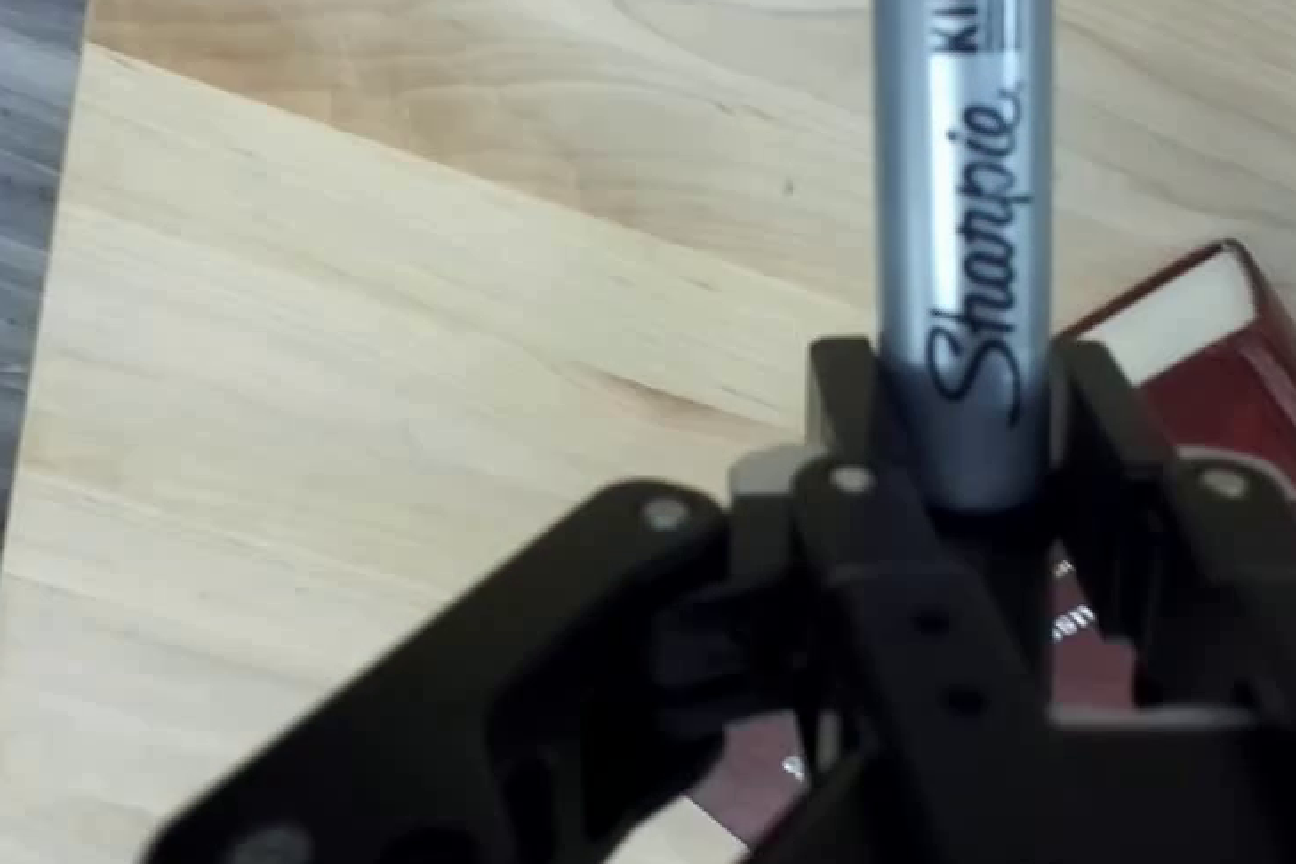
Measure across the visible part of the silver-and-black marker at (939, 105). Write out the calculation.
Real size ~ 2.0 cm
Edge pixels: (875, 105), (1051, 105)
Apparent size = 1051 - 875 = 176 px
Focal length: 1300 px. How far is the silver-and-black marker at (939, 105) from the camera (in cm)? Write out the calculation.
Depth = focal length * real size / apparent size = 1300 * 2.0 / 176 = 14.8 cm
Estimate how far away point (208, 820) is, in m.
0.08
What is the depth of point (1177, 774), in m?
0.09
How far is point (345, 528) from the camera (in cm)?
36.4
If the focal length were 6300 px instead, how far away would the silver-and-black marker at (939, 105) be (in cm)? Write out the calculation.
Depth = focal length * real size / apparent size = 6300 * 2.0 / 176 = 71.6 cm
